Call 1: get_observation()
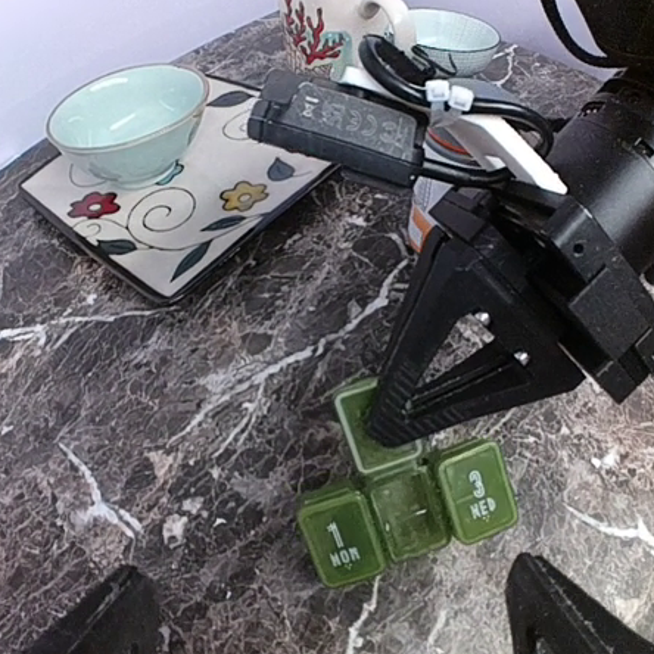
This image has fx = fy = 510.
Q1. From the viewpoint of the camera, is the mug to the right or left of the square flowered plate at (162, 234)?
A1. Right.

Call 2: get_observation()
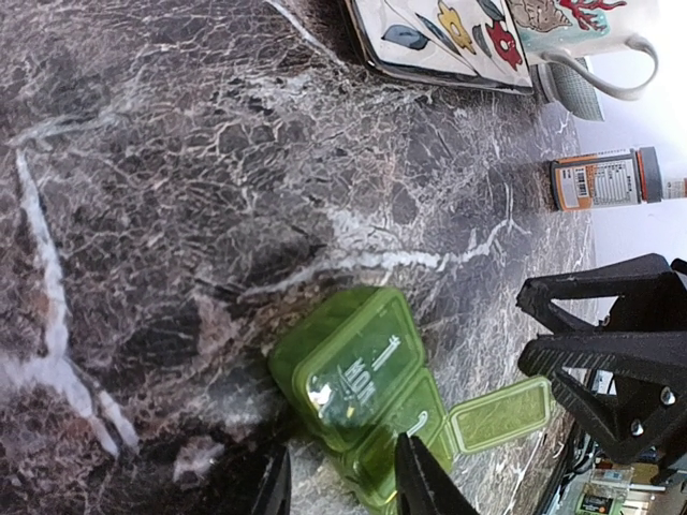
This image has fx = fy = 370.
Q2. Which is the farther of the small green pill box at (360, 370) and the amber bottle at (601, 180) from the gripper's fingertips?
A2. The amber bottle.

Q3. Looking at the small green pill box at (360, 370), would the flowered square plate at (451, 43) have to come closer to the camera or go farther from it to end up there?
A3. Closer.

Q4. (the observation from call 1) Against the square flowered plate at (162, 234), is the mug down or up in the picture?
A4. Up.

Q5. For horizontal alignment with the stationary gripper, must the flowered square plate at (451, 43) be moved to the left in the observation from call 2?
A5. Yes.

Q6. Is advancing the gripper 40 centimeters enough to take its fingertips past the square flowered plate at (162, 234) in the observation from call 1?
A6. Yes.

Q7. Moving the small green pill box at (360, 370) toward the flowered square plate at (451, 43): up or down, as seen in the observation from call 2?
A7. Up.

